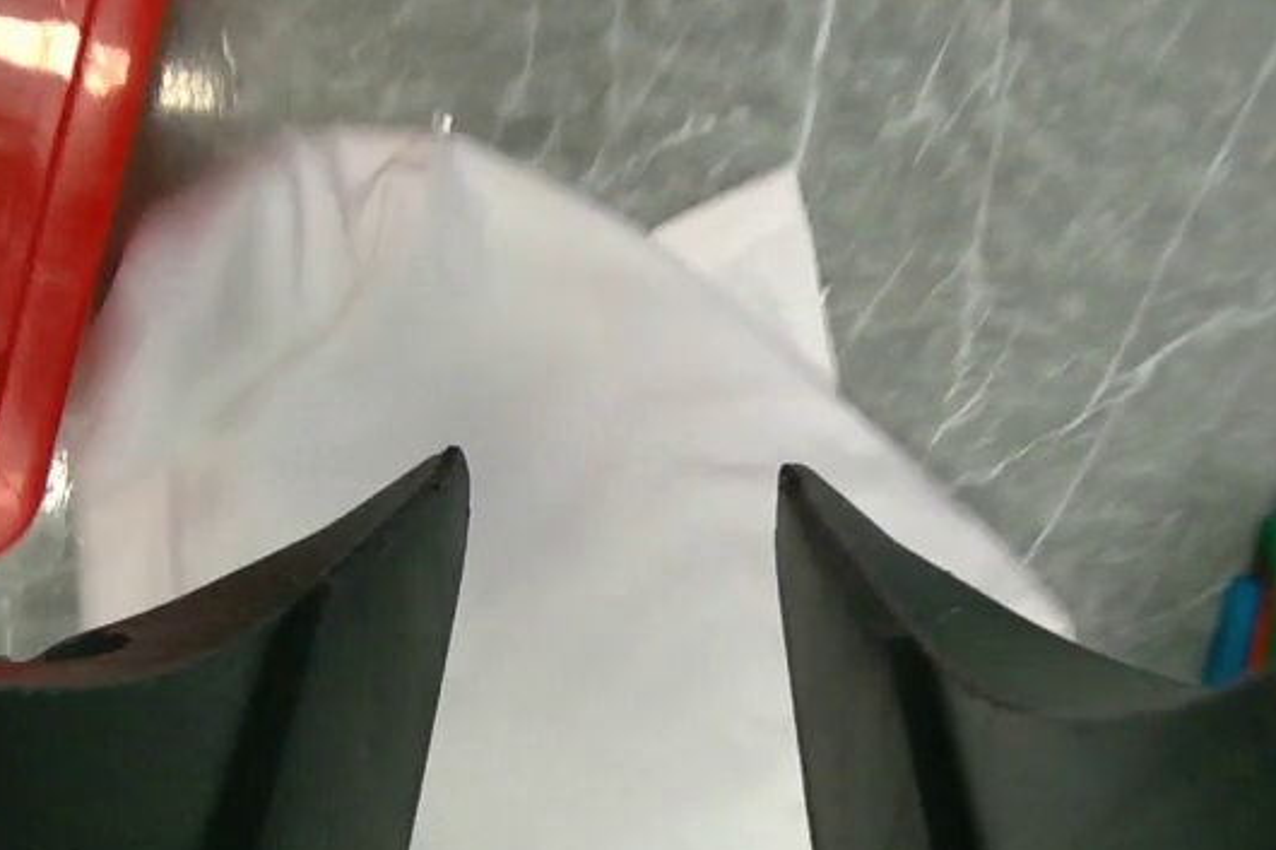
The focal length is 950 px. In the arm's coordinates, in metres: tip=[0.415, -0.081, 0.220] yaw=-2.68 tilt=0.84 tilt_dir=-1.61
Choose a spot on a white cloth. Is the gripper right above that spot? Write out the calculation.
White cloth: at (369, 302)
Where the gripper would land: (366, 330)
Offset right in the picture ≈ 0.001 m
Offset up in the picture ≈ 0.009 m
Picture right, in the arm's axes = (cos(yaw), sin(yaw)) = (cos(-2.68), sin(-2.68)) = (-0.895, -0.445)
Picture up, in the arm's axes = (-sin(yaw), cos(yaw)) = (0.445, -0.895)
Move = offset right × picture right + offset up × picture up = 0.001 × (-0.895, -0.445) + 0.009 × (0.445, -0.895) = (0.003, -0.008) m
Goal = tip + move = (0.415, -0.081) + (0.003, -0.008) = (0.418, -0.089) m
Distance to move = √(0.003² + (-0.008)²) = 0.009 m
Lined up (within 0.02 m)? 0.009 < 0.02, so yes
